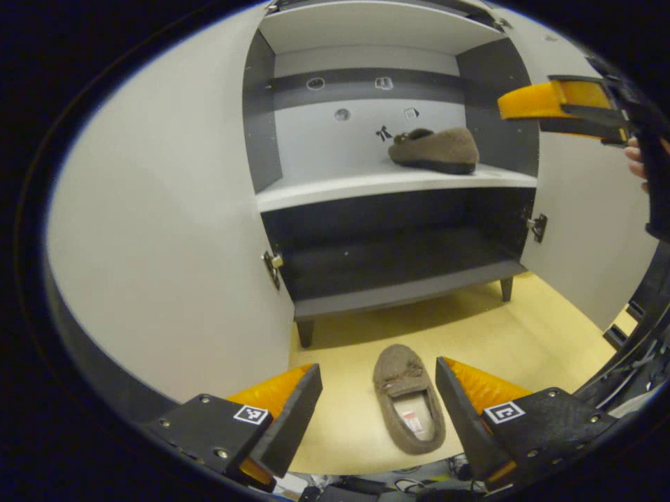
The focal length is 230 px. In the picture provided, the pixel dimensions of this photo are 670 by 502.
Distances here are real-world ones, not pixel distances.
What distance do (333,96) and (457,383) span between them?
59.0cm

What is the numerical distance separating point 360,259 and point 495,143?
438 mm

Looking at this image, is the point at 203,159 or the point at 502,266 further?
the point at 502,266

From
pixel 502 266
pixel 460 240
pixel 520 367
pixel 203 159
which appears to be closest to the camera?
pixel 203 159

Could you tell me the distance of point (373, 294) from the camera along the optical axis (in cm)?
38.2

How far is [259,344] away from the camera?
213 millimetres

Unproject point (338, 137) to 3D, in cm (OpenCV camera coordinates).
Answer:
(-0.3, -30.0, 45.9)

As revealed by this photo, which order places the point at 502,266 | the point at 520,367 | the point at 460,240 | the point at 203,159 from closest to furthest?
the point at 203,159 < the point at 520,367 < the point at 502,266 < the point at 460,240

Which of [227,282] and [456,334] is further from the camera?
[456,334]

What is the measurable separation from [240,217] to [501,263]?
0.479 meters

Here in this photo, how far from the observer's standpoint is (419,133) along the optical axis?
32.7cm

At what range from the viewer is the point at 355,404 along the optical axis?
0.288 m

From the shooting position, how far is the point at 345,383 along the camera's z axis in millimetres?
330

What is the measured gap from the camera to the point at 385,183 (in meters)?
0.257

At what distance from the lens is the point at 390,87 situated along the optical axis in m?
0.380

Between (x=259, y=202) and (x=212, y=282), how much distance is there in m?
0.148

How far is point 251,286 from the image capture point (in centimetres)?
23.0

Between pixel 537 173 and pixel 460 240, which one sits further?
pixel 460 240

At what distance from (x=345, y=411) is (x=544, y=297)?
0.552 metres

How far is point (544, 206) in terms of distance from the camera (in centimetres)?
25.7

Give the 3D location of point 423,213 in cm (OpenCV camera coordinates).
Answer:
(22.6, -11.2, 53.6)

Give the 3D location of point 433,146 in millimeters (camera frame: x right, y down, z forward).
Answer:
(145, -187, 286)

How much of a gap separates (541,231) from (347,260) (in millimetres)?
412
